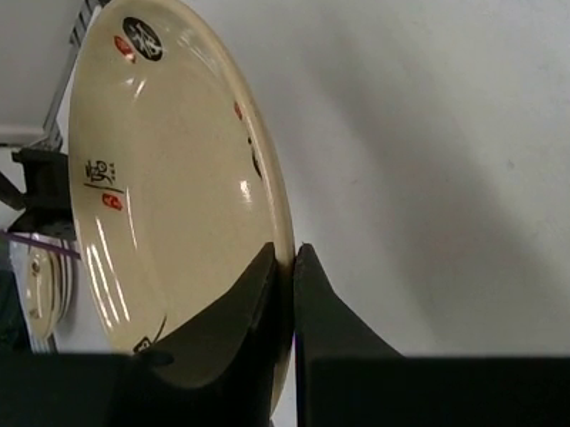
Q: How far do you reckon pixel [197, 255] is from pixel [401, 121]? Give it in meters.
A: ~0.21 m
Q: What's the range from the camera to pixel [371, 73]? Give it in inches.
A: ~15 in
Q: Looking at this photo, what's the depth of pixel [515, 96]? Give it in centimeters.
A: ~30 cm
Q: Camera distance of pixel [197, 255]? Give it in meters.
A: ~0.20 m
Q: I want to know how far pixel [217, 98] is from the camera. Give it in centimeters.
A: ~18 cm
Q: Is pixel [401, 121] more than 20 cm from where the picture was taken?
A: yes
